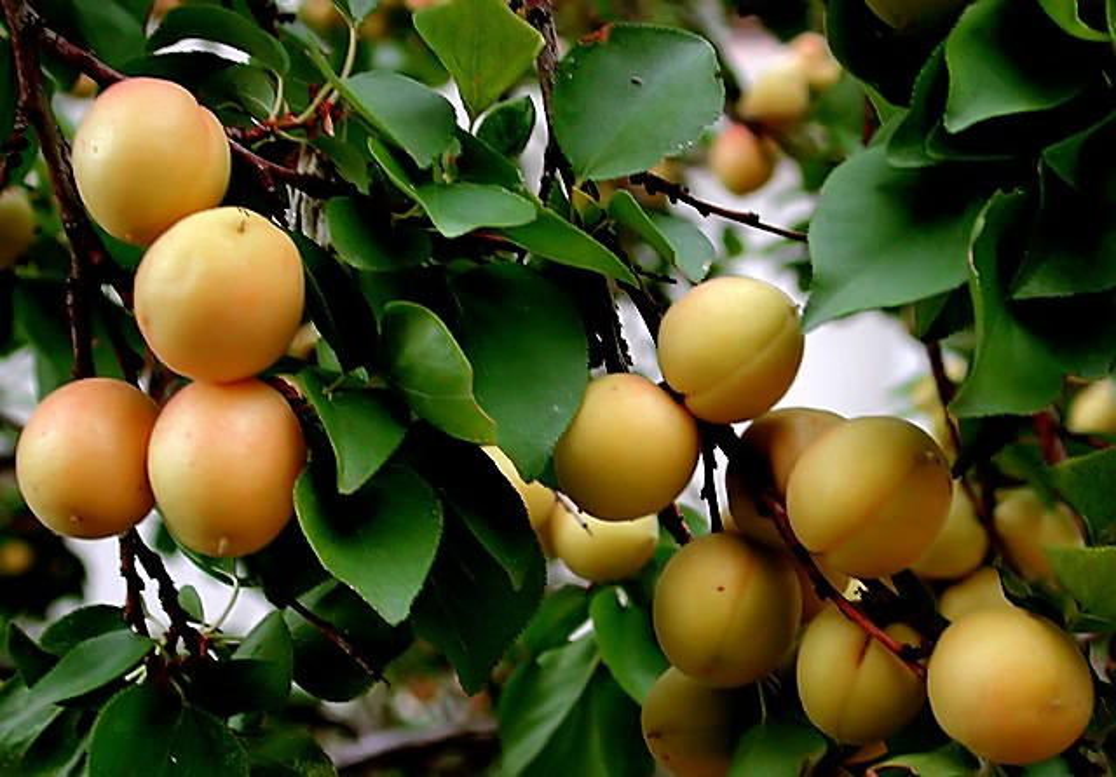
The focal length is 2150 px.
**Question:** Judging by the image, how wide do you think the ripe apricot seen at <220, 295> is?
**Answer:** 43 millimetres.

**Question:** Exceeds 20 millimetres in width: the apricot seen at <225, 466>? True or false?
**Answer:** True.

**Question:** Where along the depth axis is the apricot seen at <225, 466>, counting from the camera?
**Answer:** 547 millimetres.

